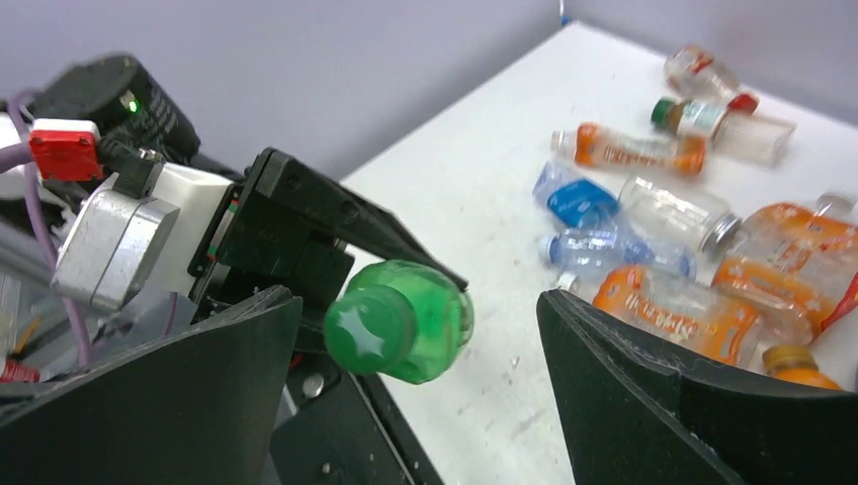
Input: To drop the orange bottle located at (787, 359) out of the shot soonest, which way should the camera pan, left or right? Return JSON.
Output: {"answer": "left"}
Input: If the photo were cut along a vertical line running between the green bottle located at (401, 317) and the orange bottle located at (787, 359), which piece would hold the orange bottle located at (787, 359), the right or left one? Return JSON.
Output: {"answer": "right"}
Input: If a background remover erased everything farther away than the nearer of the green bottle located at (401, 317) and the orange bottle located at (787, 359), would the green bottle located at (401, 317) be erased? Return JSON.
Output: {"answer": "no"}
